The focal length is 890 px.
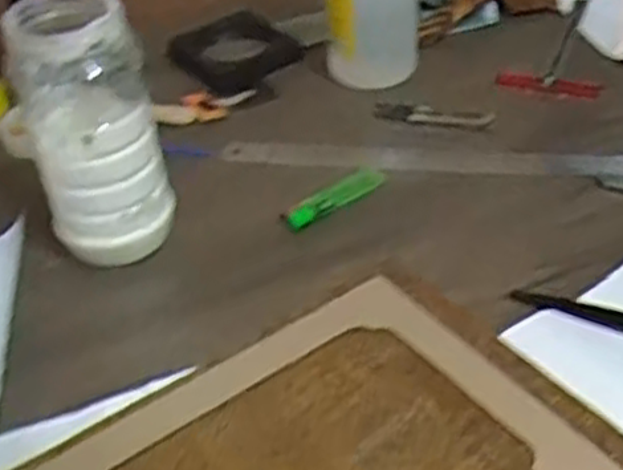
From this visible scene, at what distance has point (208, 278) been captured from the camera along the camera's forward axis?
61.1 cm

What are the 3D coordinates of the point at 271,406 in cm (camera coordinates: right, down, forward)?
(-2.3, 9.8, 50.5)

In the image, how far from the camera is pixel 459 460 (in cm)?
47.0

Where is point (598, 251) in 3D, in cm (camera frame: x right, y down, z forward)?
(19.1, 1.1, 58.5)

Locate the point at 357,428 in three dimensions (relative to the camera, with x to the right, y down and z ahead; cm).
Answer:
(2.5, 10.7, 49.1)

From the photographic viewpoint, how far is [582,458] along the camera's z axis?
0.461 metres

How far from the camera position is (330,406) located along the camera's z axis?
50.5 centimetres

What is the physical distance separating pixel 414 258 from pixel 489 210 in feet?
0.263

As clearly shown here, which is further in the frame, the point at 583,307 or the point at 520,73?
the point at 520,73

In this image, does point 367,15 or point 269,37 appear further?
point 269,37

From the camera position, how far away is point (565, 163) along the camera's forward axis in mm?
659

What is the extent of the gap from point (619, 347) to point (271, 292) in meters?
0.225

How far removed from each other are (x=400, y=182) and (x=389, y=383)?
7.50 inches

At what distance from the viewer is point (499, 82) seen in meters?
0.752

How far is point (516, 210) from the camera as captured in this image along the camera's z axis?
63.4 cm

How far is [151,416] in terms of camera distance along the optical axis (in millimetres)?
508

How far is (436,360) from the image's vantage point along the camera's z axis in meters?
0.523

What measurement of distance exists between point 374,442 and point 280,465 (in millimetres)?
53

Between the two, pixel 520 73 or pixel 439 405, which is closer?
pixel 439 405

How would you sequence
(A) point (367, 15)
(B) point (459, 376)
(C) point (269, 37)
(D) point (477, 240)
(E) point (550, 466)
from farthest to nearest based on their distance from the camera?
(C) point (269, 37)
(A) point (367, 15)
(D) point (477, 240)
(B) point (459, 376)
(E) point (550, 466)

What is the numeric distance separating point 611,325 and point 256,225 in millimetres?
250

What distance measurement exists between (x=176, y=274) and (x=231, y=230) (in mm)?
51

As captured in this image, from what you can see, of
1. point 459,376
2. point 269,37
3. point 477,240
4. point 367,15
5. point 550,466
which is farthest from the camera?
point 269,37
